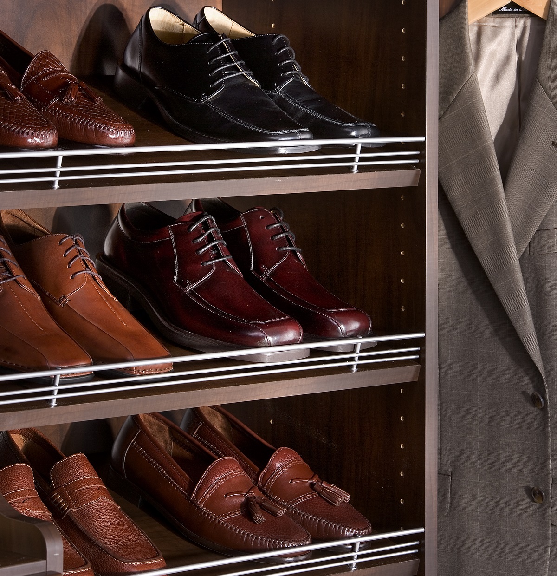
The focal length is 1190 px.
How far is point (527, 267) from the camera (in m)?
1.503
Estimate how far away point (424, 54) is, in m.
1.280
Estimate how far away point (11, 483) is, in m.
1.236
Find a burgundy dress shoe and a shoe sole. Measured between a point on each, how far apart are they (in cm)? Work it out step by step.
Burgundy dress shoe: at (192, 284), depth ~ 131.0 cm
Shoe sole: at (175, 331), depth ~ 131.0 cm
Gap in the image plane ~ 5.5 cm
Depth gap = 131.0 - 131.0 = 0.0 cm
Total distance = sqrt(gap in the image plane**2 + depth gap**2) = sqrt(5.5**2 + 0.0**2) = 5.5 cm
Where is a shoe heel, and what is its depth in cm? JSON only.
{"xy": [117, 287], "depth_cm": 154.9}
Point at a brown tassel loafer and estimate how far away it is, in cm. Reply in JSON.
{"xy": [198, 491], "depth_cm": 132.6}
